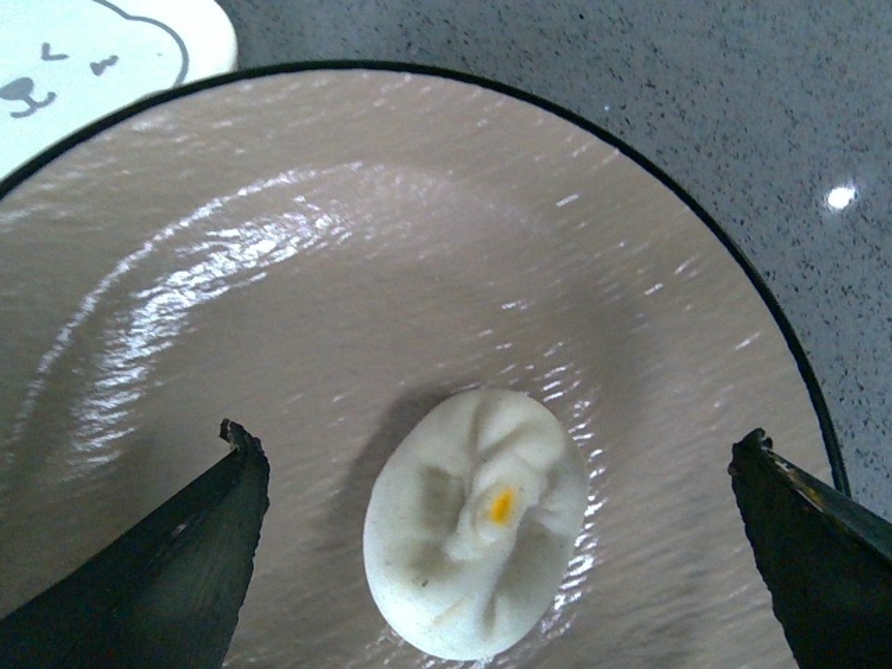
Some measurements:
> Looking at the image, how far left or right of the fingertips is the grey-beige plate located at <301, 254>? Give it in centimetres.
4.8 to the left
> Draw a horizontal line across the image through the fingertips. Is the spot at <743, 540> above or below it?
Below.
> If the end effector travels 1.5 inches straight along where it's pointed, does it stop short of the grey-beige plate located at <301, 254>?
Yes.
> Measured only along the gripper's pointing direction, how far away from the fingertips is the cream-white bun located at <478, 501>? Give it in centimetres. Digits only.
1.0
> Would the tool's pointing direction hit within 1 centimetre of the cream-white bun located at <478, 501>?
No.
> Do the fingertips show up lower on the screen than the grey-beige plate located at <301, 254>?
Yes.
